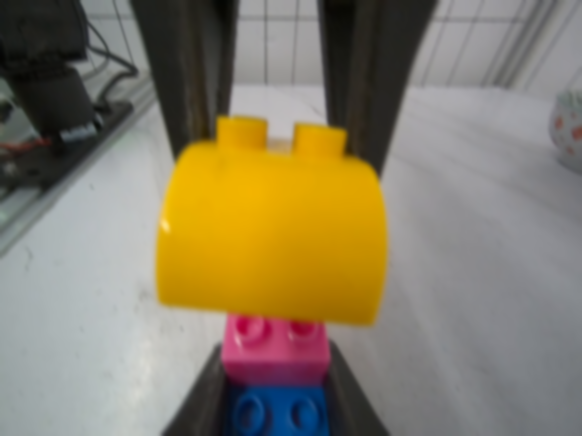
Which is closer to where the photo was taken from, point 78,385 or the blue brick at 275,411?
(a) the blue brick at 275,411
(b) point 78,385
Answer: a
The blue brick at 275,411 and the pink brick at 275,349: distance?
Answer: 1.9cm.
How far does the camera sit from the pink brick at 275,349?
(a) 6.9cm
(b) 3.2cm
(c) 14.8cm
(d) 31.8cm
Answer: a
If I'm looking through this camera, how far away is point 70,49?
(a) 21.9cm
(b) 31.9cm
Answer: a
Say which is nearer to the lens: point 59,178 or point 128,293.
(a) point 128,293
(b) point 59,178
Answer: a
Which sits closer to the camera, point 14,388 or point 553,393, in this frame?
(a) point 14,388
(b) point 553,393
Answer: a
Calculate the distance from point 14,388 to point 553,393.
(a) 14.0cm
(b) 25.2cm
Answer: b
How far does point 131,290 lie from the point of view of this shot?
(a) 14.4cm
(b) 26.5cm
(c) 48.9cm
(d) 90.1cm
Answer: a
